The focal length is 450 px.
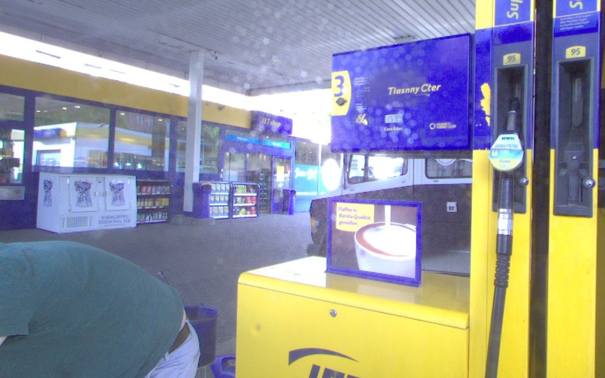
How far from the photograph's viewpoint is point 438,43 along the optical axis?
1224 mm

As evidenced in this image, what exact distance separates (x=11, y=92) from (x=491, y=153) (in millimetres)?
10750

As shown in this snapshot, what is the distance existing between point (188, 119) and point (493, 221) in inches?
405

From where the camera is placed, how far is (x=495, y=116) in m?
1.23

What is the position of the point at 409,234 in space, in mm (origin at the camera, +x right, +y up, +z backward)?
(1351, -545, -5633)

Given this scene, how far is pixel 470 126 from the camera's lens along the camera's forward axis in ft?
3.80

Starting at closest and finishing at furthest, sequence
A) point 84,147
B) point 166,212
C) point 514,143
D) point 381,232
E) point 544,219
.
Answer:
point 514,143 < point 544,219 < point 381,232 < point 166,212 < point 84,147

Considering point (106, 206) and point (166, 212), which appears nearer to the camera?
point (106, 206)

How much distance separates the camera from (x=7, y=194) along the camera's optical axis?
9712 millimetres

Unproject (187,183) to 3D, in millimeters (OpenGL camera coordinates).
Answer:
(-3177, 153, -12688)

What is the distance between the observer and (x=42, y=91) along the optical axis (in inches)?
397

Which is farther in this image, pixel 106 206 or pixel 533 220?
pixel 106 206

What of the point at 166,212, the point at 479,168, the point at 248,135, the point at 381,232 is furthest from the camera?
the point at 248,135

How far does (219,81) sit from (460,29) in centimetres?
1584

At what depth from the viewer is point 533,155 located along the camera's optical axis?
1030 millimetres

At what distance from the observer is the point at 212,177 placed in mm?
14294

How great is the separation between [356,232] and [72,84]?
26.3 ft

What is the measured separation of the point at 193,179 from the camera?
12565 mm

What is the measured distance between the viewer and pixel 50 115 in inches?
549

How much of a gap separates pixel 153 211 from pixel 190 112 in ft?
9.08

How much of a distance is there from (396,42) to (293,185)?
16348 mm

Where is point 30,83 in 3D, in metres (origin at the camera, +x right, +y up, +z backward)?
(-5.79, 2.17, -9.82)

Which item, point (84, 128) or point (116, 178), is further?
point (84, 128)
